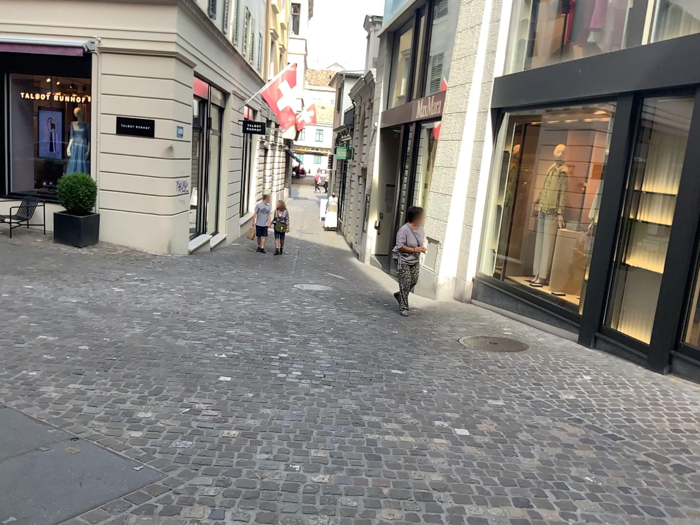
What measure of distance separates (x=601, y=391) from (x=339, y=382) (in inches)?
86.7

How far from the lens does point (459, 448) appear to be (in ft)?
11.1

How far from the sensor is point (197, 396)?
12.9 ft

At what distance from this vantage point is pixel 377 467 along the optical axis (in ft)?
9.98

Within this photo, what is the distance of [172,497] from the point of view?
257cm

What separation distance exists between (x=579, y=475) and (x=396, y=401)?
4.53 feet

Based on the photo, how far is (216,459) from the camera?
9.84 feet

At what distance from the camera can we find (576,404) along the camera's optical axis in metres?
4.38

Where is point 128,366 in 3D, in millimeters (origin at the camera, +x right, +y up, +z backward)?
(-1655, -795, -4449)

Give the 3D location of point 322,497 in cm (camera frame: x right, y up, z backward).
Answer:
(-10, -108, -267)

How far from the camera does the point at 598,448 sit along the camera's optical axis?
3537 millimetres

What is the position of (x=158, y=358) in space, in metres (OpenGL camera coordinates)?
(-1.51, -0.78, -4.72)

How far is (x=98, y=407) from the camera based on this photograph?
359cm

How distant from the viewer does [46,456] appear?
287cm
